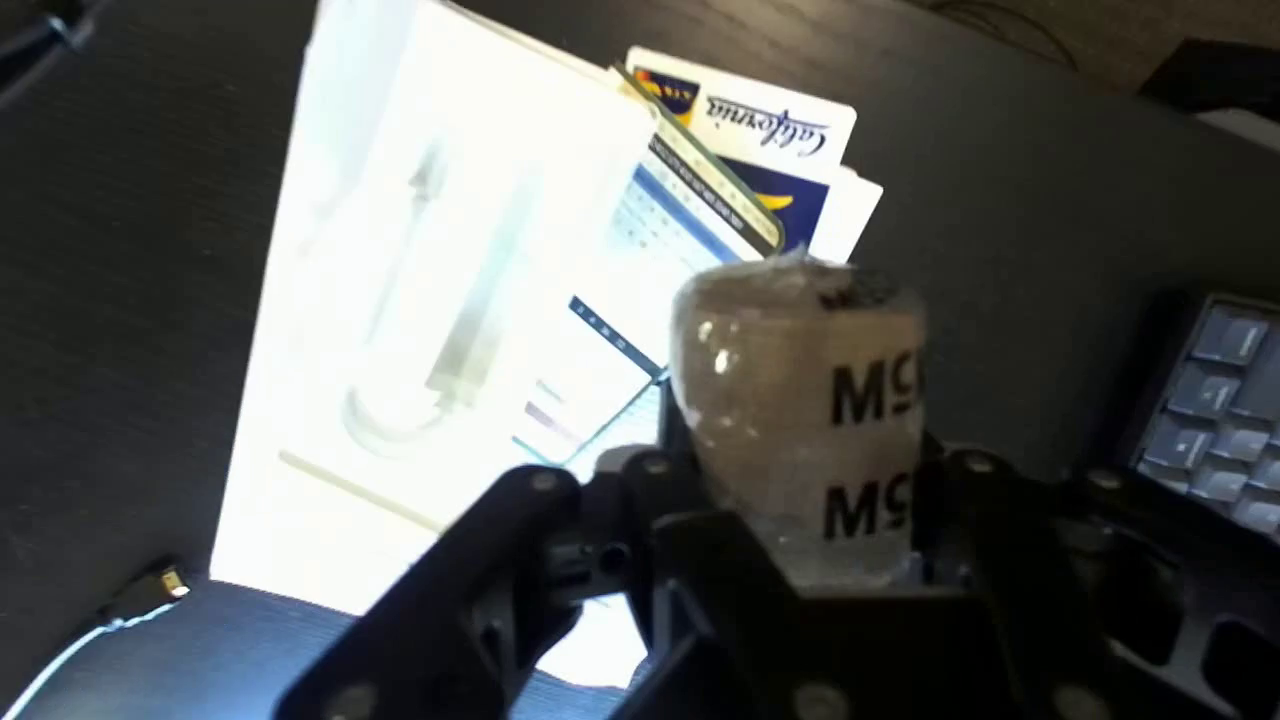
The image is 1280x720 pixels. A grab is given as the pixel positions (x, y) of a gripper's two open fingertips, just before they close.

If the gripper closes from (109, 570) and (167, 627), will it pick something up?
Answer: Yes

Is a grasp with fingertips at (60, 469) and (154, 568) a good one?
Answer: No

